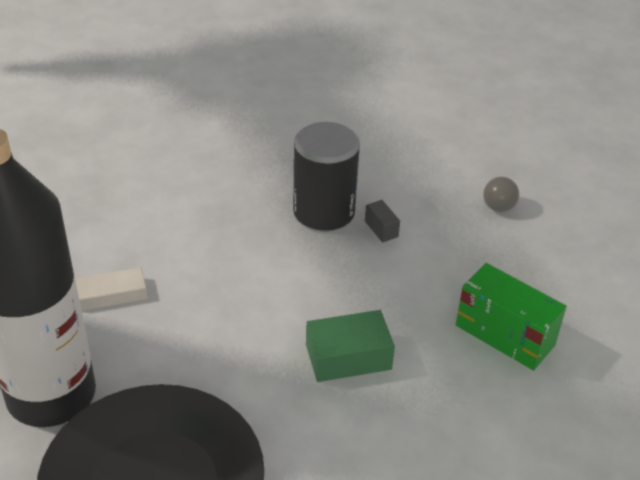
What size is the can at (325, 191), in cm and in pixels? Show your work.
Real size ≈ 12.5 cm
Edge pixels: (324, 230), (327, 122)
Size in pixels = sqrt((327 - 324)^2 + (230 - 122)^2) = 108 px
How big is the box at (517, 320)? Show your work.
Real size ≈ 11.0 cm
Edge pixels: (462, 290), (556, 341)
Size in pixels = sqrt((556 - 462)^2 + (341 - 290)^2) = 107 px
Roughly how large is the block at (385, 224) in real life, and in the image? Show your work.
Real size ≈ 5.0 cm
Edge pixels: (369, 204), (396, 237)
Size in pixels = sqrt((396 - 369)^2 + (237 - 204)^2) = 43 px
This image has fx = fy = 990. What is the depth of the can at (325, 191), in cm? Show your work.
Distance from the camera = focal length * real size / size in pixels = 990 * 12.5 / 108 = 114.6 cm
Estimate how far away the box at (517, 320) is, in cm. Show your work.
Distance from the camera = focal length * real size / size in pixels = 990 * 11.0 / 107 = 101.8 cm
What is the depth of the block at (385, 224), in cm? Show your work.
Distance from the camera = focal length * real size / size in pixels = 990 * 5.0 / 43 = 115.1 cm
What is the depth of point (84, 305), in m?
1.050
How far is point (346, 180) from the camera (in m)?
1.110
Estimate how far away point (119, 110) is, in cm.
132.1
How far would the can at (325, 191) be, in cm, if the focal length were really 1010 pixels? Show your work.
Distance from the camera = focal length * real size / size in pixels = 1010 * 12.5 / 108 = 116.9 cm
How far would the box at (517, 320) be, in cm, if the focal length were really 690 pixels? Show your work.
Distance from the camera = focal length * real size / size in pixels = 690 * 11.0 / 107 = 70.9 cm
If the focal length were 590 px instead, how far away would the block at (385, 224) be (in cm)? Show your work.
Distance from the camera = focal length * real size / size in pixels = 590 * 5.0 / 43 = 68.6 cm
